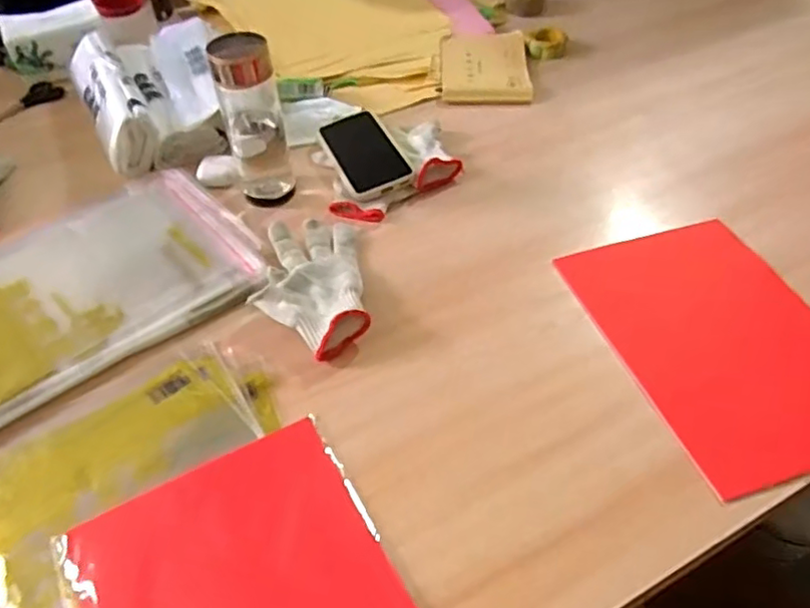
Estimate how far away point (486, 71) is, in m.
0.983
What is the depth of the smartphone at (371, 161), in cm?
81.8
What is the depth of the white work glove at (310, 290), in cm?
66.1
